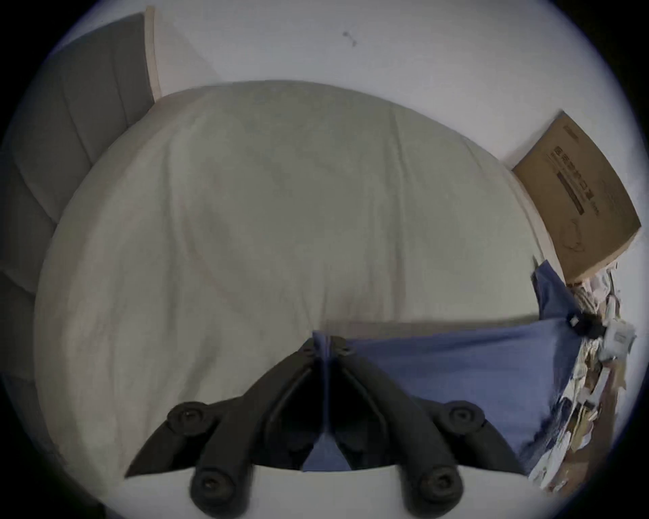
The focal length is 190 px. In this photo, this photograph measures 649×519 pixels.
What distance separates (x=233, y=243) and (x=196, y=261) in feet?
0.12

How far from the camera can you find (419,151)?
301 mm

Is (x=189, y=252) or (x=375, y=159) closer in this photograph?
(x=189, y=252)

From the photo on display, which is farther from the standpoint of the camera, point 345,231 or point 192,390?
point 345,231

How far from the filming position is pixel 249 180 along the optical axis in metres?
0.19

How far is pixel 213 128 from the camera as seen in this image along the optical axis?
0.23 meters

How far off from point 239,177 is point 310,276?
0.14 metres

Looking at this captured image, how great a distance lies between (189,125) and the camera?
0.744ft

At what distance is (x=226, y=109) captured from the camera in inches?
10.21

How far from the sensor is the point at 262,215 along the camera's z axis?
0.17 metres

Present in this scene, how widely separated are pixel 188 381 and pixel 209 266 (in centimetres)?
9.6

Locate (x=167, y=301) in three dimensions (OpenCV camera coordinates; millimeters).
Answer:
(-131, 34, 124)

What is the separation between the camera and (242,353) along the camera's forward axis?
122 millimetres

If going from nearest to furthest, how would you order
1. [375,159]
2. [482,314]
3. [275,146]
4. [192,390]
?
[192,390], [482,314], [275,146], [375,159]

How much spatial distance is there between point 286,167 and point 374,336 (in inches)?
7.91

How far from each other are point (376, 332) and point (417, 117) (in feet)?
1.96

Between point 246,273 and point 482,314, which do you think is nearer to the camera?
point 246,273

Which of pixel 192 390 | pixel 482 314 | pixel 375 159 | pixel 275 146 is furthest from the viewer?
pixel 375 159

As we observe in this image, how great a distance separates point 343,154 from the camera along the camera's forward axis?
0.779 feet

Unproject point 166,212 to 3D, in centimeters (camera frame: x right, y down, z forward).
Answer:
(-16.7, -5.1, 15.4)

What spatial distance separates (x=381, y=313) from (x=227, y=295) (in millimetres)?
127

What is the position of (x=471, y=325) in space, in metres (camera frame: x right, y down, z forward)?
(0.164, 0.072, 0.166)

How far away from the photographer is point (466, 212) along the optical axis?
9.81 inches
